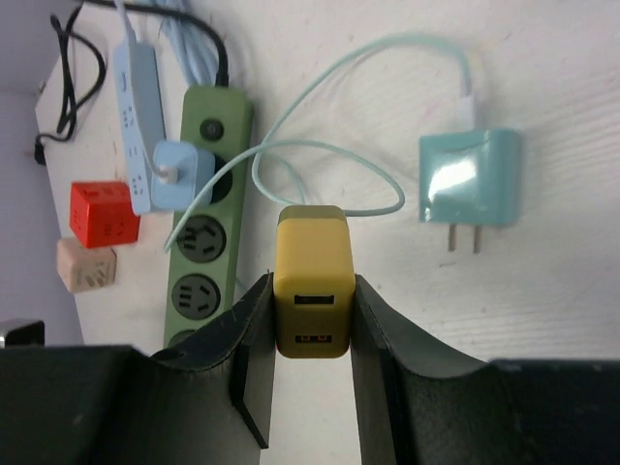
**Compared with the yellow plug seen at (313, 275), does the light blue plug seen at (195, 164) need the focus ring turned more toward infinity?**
Yes

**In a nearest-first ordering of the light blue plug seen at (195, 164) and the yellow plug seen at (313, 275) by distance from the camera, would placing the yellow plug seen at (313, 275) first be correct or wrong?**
Correct

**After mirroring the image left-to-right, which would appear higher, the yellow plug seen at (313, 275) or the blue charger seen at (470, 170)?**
The blue charger

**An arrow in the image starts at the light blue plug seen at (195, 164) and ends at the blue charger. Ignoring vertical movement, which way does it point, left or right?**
Right

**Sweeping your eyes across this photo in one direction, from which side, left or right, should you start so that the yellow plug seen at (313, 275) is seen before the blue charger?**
Left

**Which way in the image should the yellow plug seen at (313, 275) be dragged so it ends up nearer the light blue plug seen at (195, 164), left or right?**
Left

